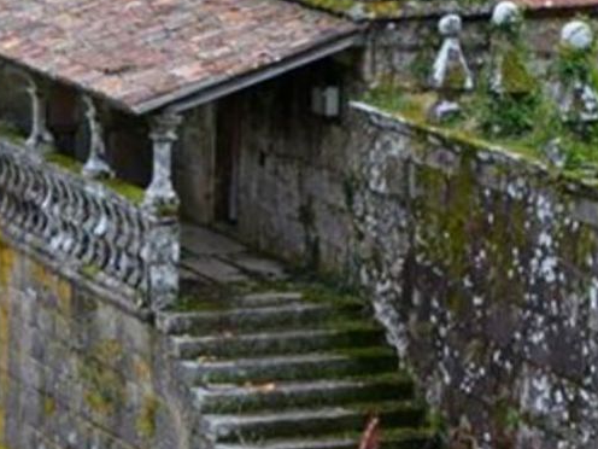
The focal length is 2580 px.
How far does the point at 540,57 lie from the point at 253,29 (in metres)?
2.05

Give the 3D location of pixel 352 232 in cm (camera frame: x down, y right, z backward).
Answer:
(6, 38, -1852)

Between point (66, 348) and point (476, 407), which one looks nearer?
point (476, 407)

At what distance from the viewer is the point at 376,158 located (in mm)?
17939

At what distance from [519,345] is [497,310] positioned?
1.09ft

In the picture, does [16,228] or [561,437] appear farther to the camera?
[16,228]

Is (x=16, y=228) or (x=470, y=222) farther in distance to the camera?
(x=16, y=228)

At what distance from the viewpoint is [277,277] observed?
19.3m

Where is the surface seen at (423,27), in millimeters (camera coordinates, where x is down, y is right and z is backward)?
(-1372, 867, -17994)

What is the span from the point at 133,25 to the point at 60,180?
4.65 feet

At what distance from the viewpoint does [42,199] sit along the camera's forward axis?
20.6m

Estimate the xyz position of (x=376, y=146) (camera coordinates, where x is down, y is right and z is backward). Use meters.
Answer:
(-0.54, 0.54, -17.93)

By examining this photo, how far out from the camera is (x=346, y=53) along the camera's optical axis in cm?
1821

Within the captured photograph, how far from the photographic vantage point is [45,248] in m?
20.5

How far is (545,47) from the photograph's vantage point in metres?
18.5

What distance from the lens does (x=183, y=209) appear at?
21574 millimetres

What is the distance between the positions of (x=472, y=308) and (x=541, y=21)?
259 centimetres

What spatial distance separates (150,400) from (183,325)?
72 centimetres

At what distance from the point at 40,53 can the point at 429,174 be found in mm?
3824

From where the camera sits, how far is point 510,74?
55.5 feet

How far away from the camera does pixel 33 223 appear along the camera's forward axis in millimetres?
20961
